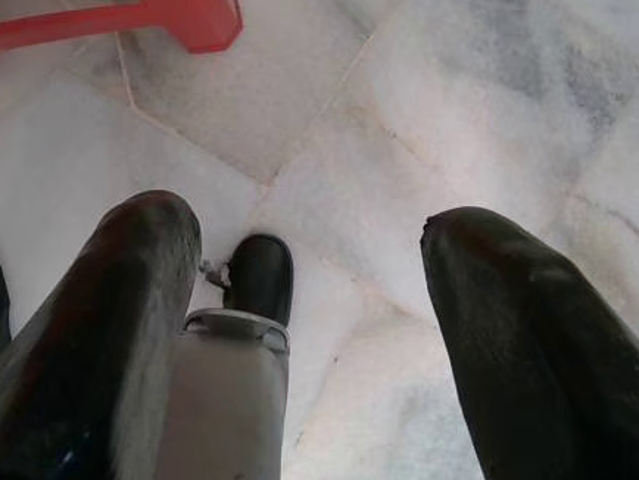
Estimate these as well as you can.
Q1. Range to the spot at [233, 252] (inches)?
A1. 25.6 inches.

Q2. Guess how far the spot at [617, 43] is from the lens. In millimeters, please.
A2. 657 millimeters.

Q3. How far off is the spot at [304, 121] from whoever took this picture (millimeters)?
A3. 642 millimeters.

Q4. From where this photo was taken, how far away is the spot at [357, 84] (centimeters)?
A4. 64.2 centimeters.

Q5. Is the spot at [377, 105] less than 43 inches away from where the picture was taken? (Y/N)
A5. Y.

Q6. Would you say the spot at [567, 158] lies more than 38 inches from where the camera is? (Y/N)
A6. N.

